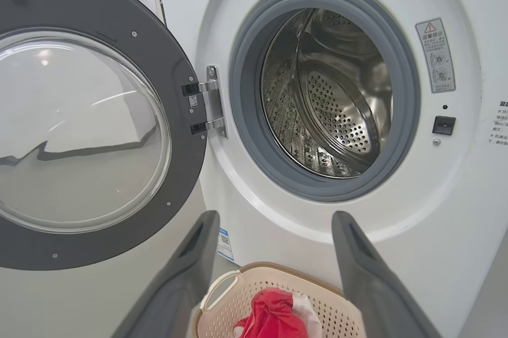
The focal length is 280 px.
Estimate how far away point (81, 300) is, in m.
0.719
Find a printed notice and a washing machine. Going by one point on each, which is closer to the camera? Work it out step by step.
Printed notice: at (430, 28), depth ≈ 30.8 cm
Washing machine: at (334, 89), depth ≈ 74.4 cm
Compare the depths: 30.8 < 74.4
Closer: printed notice
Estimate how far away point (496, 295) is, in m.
0.633
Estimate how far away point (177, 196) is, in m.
0.556
